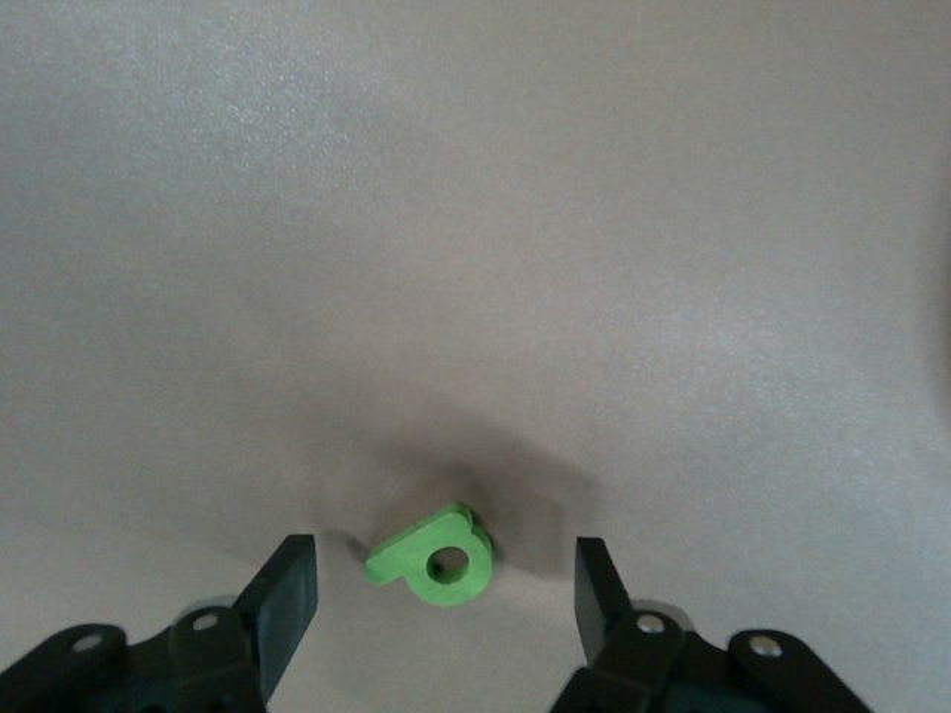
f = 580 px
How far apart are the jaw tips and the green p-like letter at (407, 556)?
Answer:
2.0cm, roughly.
